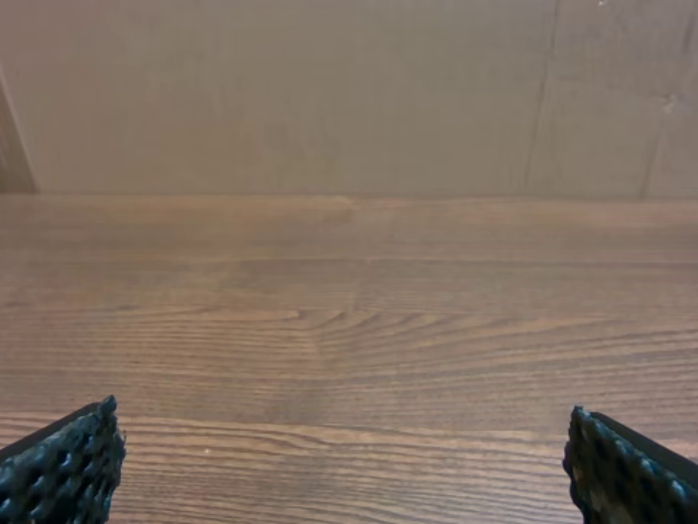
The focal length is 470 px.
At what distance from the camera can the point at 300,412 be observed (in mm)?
312

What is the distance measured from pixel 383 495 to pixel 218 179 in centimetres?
47.9

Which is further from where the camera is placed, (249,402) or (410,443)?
(249,402)

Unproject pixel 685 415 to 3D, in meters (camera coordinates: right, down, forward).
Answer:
(0.216, 0.098, 0.299)

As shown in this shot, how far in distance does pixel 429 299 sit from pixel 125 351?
0.25 metres

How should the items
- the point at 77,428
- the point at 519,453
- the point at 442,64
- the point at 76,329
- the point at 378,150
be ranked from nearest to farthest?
the point at 77,428
the point at 519,453
the point at 76,329
the point at 442,64
the point at 378,150

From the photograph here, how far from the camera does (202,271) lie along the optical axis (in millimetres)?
467

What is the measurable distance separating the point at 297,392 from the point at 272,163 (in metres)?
0.36

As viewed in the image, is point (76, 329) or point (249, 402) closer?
point (249, 402)

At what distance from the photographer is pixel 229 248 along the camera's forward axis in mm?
507

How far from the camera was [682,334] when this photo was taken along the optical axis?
0.37 metres

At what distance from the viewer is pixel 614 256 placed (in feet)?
1.54

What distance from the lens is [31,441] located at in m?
0.07

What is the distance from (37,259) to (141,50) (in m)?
0.27

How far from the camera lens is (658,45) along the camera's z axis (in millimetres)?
513

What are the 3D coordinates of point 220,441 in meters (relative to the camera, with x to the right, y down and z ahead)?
(-0.080, 0.112, 0.293)

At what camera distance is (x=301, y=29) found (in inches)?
21.10

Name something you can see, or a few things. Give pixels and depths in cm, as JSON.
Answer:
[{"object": "plain beige wall panel", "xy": [319, 88], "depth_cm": 56.4}]
